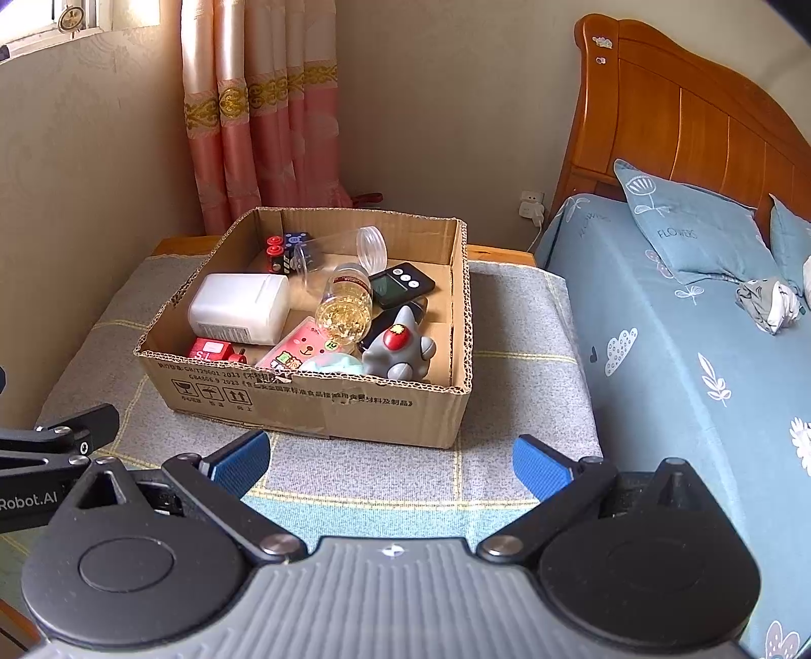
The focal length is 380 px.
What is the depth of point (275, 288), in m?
0.33
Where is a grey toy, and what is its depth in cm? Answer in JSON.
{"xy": [401, 353], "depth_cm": 25.9}
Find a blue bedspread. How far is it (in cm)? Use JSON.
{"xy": [685, 378], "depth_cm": 50.6}
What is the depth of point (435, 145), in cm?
112.6
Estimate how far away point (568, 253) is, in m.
1.00
